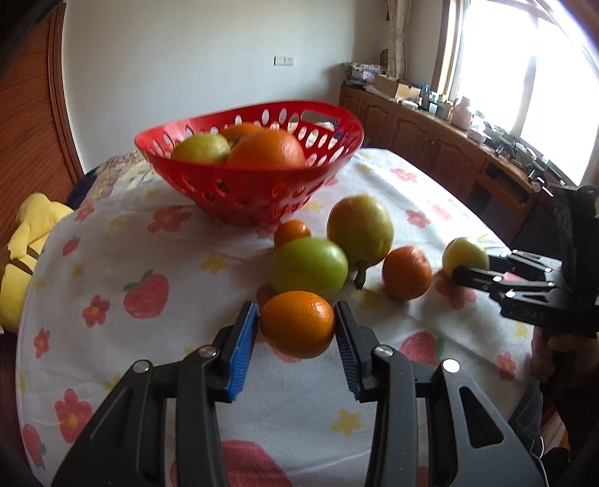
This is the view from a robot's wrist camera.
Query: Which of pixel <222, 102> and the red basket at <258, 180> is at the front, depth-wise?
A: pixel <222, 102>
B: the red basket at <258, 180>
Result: B
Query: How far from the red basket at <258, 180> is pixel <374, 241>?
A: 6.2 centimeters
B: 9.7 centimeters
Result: B
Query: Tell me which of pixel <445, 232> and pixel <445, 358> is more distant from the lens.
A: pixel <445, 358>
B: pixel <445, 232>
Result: B
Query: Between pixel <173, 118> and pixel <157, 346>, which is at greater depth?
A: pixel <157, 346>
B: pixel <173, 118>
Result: B
